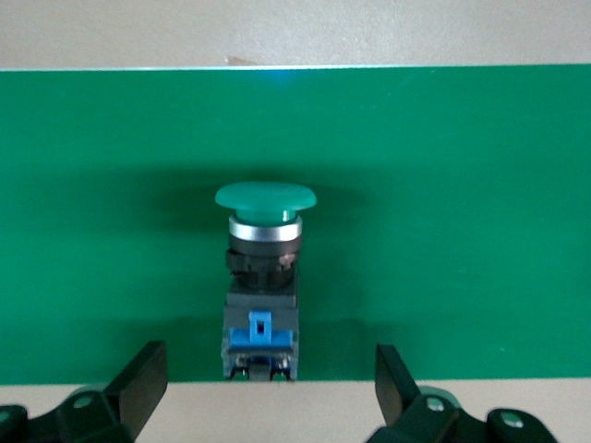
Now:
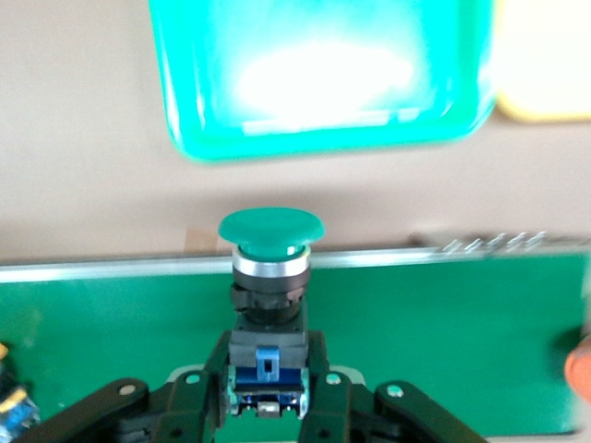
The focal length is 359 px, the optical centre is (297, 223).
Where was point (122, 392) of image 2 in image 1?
on the gripper
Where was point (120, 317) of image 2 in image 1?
[123, 153]
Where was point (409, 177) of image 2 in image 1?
out of view
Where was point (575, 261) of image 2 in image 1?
out of view
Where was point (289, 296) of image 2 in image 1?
moved
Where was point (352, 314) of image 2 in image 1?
[531, 160]
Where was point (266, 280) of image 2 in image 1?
moved
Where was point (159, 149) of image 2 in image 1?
out of view
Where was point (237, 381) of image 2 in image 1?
moved
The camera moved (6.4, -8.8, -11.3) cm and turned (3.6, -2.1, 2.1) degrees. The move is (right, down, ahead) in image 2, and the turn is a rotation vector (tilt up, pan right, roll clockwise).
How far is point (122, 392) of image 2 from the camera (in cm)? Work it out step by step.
Same point in image 1: it moves with the camera, so can't triangulate
Depth by eye ≈ 10.7 cm
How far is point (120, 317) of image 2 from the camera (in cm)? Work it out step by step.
Same point in image 1: (123, 153)
Lens distortion: small
Corrected for the turn = (123, 153) rotated by (-3.6, 2.1, -2.1) degrees = (139, 183)
Disparity in y = 183 − 317 = -134 px
Pixels from centre = 183 − 223 = -40 px
Depth = (focal length × move down − pixels from centre × move ahead) ÷ disparity = (359 × (-8.8) − (-40) × (-11.3)) ÷ (-134) = (-3159.2 − 452) ÷ (-134) = -3611.2 ÷ (-134) = 26.9 cm
